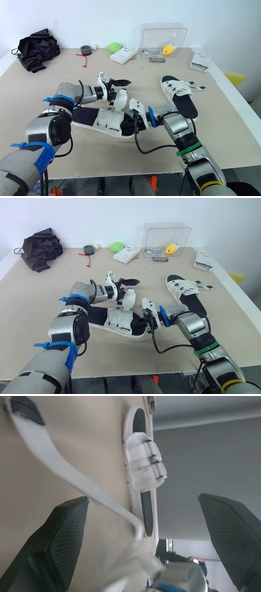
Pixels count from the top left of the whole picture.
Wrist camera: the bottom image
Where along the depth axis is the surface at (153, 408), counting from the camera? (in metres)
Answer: 0.52 m
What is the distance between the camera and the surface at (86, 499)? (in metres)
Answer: 0.10 m
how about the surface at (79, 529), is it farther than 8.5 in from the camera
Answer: no
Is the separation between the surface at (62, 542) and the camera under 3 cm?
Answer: no
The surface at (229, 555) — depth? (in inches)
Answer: 3 in
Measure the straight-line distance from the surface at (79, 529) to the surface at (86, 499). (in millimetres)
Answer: 21 mm
